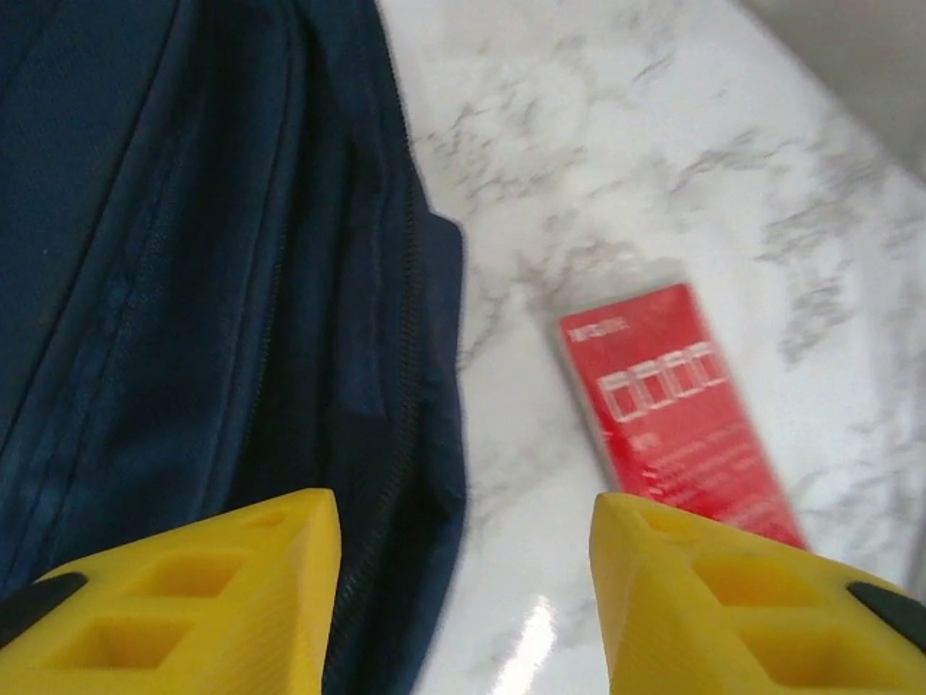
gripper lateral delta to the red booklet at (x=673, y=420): 0.083 m to the right
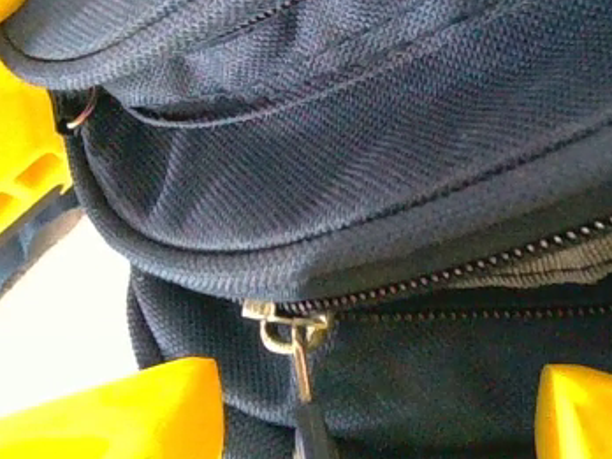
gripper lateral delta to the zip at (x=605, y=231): 0.030 m to the right
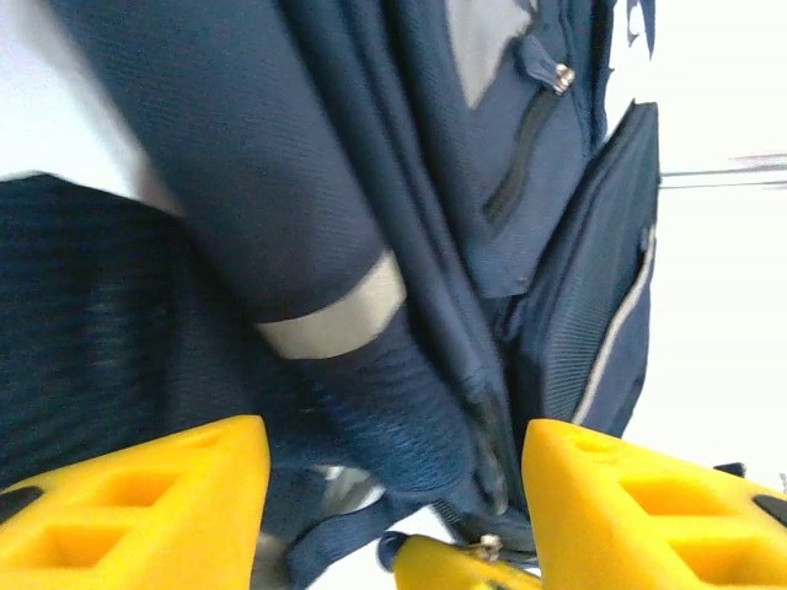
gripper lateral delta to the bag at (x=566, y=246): 0.072 m to the right
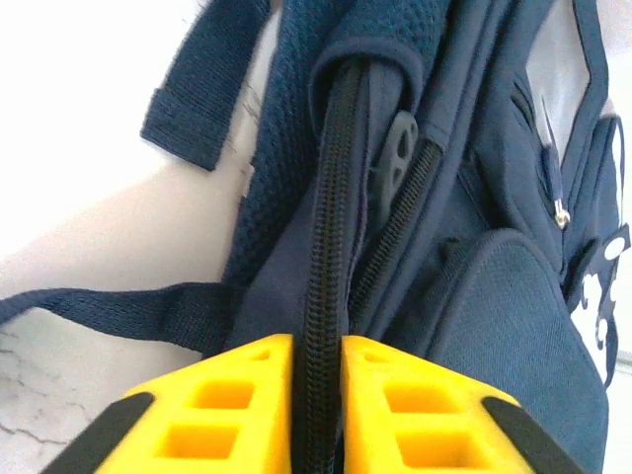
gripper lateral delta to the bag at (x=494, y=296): 0.066 m to the right
